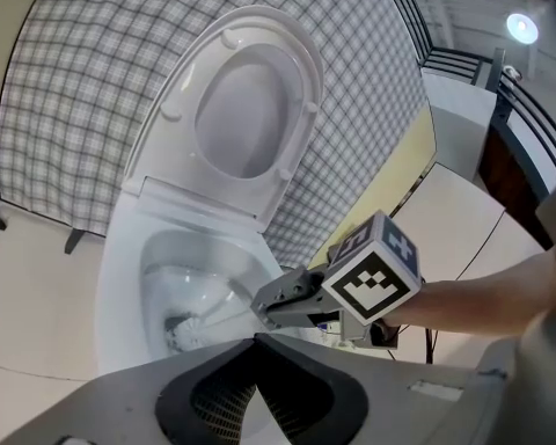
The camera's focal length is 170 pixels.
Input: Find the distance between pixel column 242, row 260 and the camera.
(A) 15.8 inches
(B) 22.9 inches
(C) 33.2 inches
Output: A
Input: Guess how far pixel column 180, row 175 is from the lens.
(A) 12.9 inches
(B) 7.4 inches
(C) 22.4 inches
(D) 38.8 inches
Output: A
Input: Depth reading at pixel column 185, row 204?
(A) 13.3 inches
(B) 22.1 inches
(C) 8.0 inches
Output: A
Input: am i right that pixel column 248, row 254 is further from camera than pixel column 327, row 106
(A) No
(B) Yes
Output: A
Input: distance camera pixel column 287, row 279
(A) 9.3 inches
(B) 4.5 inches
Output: A
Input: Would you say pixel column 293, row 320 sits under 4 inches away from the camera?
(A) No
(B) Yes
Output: A
